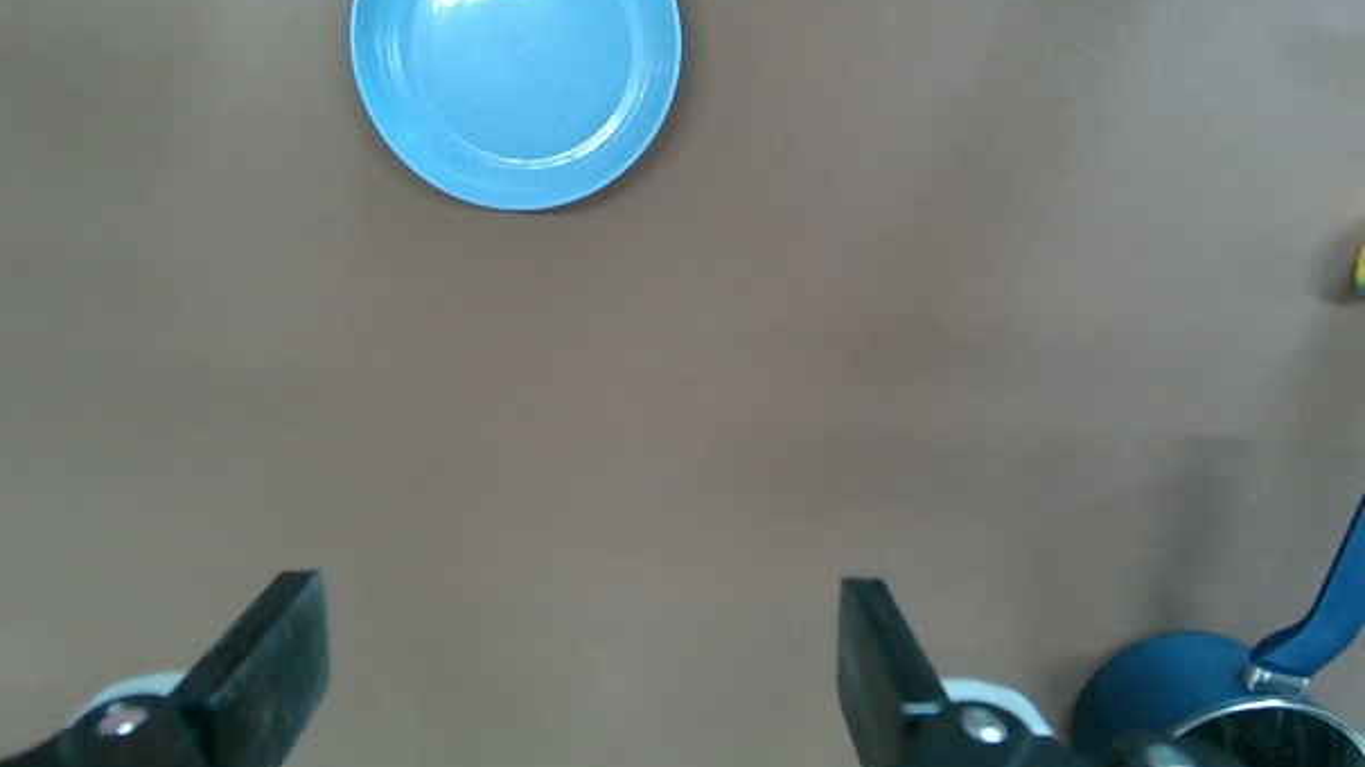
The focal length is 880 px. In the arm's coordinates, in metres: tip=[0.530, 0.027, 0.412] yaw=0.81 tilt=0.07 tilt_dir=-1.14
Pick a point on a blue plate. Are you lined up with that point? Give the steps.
Blue plate: at (517, 39)
Spot straight below the gripper: (641, 260)
Offset right in the picture ≈ -0.074 m
Offset up in the picture ≈ 0.140 m
Picture right, in the arm's axes = (cos(yaw), sin(yaw)) = (cos(0.81), sin(0.81)) = (0.689, 0.724)
Picture up, in the arm's axes = (-sin(yaw), cos(yaw)) = (-0.724, 0.689)
Move = offset right · picture right + offset up · picture up = -0.074 · (0.689, 0.724) + 0.140 · (-0.724, 0.689) = (-0.152, 0.043) m
New position = tip + move = (0.530, 0.027) + (-0.152, 0.043) = (0.378, 0.070) m
Length of the move = √((-0.152)² + 0.043²) = 0.158 m
Lined up (within 0.02 m)? 0.158 ≥ 0.02, so no
